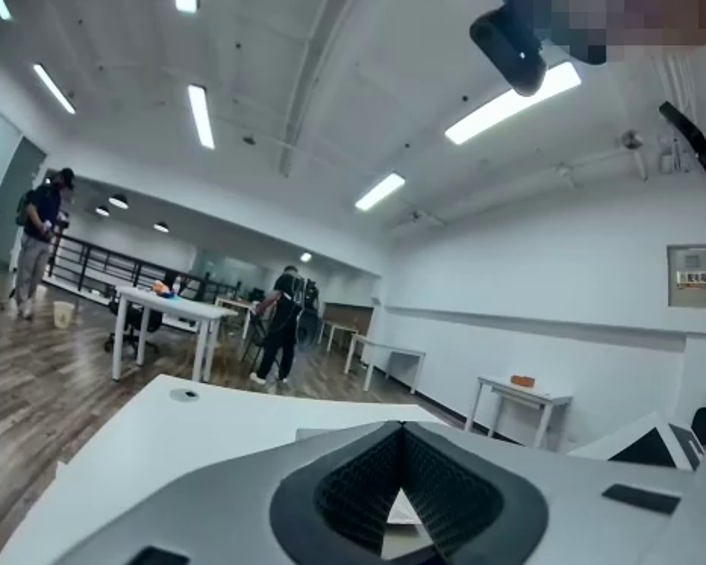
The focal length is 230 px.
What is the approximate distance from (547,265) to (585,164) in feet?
3.725

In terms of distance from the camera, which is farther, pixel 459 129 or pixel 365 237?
pixel 365 237

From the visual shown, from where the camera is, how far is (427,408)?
277.3 cm

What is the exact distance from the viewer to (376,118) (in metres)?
2.614

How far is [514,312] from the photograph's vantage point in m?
2.183

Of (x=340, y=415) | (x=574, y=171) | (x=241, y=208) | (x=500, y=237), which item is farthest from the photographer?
(x=241, y=208)

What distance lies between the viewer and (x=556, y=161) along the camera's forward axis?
1.694 m

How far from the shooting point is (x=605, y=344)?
1.232 meters

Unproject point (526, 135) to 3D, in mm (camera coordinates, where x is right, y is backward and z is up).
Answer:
(1715, -1803, 1631)

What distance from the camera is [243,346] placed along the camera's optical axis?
150.75 inches

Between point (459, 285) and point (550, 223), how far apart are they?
149.3cm

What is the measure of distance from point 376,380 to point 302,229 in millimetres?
3163

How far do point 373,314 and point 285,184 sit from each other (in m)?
3.217

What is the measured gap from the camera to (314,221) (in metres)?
4.596

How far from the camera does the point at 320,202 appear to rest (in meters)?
4.642

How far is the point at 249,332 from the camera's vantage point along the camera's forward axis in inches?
201.95

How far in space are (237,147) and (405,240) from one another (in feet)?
12.455

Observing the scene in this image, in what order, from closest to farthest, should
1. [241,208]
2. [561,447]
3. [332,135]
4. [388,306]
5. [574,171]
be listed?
[561,447]
[574,171]
[332,135]
[241,208]
[388,306]

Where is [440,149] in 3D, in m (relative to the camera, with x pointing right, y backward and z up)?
(1.031, -2.608, 1.729)

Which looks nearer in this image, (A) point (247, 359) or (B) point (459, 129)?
(B) point (459, 129)

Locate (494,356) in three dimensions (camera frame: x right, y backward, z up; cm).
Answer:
(167.1, -230.1, -87.3)

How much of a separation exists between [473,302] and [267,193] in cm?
407.2

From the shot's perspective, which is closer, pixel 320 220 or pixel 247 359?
pixel 247 359
